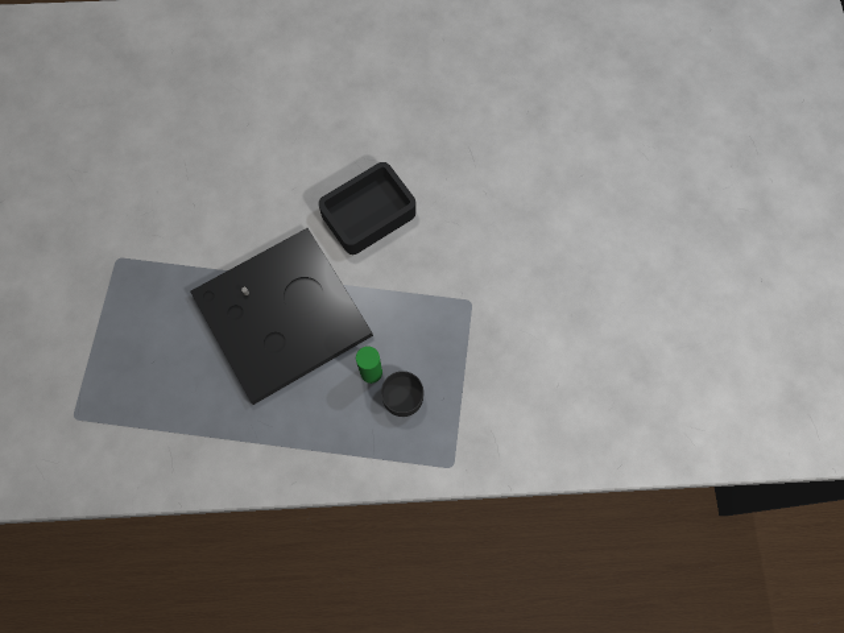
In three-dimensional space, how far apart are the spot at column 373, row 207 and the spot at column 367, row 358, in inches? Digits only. 8.6
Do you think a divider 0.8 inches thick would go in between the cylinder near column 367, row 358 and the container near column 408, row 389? No.
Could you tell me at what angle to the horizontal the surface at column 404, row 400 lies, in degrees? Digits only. 0
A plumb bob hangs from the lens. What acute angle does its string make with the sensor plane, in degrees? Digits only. 72
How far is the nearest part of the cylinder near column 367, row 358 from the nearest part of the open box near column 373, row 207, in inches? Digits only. 5.4
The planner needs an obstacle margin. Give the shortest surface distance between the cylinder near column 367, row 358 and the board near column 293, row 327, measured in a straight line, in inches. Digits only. 1.0
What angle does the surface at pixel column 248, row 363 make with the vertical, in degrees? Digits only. 90
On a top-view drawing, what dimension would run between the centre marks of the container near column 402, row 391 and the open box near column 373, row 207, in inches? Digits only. 9.4
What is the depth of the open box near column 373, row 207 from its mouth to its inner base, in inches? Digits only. 1.0
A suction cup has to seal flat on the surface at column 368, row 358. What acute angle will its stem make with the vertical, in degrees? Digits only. 0
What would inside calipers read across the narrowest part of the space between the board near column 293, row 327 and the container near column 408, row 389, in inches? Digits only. 2.3
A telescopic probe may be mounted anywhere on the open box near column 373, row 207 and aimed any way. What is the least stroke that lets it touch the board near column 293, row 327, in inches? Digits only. 0.9
